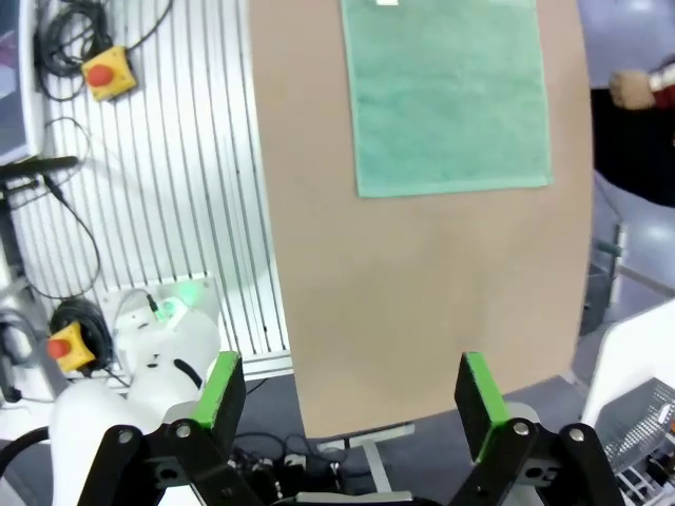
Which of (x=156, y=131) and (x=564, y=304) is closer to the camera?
(x=156, y=131)

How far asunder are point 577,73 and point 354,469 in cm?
198.2

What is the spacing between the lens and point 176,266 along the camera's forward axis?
26.04 inches

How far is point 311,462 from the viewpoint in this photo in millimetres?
1787

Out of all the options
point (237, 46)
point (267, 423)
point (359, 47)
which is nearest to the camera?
point (359, 47)

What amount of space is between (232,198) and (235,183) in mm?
27

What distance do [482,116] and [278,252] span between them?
1.236 feet

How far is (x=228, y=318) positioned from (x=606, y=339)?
0.874m

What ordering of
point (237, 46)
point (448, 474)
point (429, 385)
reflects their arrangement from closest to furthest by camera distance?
1. point (237, 46)
2. point (429, 385)
3. point (448, 474)

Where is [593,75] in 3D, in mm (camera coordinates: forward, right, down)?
(1458, 1277, -937)

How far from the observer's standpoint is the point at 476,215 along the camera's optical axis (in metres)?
0.585

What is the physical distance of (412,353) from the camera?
0.638 meters

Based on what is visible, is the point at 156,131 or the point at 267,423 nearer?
the point at 156,131

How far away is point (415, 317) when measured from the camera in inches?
24.32

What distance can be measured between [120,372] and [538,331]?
85.8cm

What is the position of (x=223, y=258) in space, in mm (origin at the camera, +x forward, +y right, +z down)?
(674, -211, -5)

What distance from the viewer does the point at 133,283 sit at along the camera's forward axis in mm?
655

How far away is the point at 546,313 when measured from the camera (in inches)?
26.47

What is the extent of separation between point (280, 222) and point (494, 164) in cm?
34.7

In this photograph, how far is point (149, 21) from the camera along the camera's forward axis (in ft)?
1.716

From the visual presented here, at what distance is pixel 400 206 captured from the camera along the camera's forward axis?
559 millimetres

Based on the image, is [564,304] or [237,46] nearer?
[237,46]

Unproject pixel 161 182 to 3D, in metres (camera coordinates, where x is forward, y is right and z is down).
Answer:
(0.616, -0.313, -0.139)
